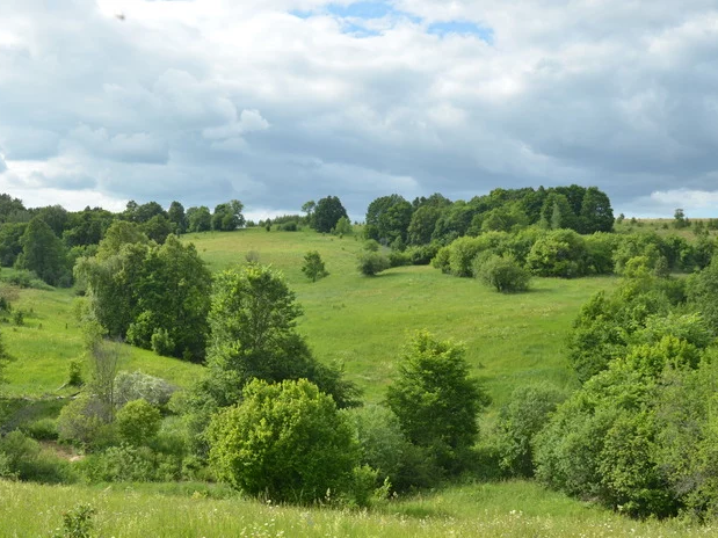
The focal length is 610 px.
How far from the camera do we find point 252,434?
21.2m

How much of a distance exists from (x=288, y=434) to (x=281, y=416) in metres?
0.97

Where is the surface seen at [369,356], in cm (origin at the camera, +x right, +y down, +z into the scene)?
(94, 806, 5611)

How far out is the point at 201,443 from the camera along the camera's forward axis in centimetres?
3122

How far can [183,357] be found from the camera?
5632 centimetres

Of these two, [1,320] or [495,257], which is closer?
[1,320]

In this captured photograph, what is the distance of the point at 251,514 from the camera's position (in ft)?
29.6

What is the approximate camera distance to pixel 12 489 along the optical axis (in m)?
12.2

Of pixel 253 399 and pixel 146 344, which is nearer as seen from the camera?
pixel 253 399

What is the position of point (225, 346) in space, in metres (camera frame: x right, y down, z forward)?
(-7.39, 4.28, 33.56)

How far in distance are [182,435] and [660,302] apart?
39135 millimetres

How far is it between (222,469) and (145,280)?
1589 inches

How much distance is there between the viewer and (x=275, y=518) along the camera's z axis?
27.4 feet

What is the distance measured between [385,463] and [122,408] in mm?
14840

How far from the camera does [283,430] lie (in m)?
21.4

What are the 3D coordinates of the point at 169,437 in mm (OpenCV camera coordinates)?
(-10739, 9585, 34306)

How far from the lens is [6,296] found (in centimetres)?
6742

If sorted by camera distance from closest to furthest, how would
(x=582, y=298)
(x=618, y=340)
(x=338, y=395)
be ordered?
(x=338, y=395) < (x=618, y=340) < (x=582, y=298)

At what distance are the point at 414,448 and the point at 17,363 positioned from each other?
30.6 metres

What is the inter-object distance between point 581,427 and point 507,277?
1885 inches

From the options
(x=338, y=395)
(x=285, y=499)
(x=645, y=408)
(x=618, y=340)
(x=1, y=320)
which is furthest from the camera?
(x=1, y=320)

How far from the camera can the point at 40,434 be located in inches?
1327

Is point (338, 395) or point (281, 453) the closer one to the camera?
point (281, 453)
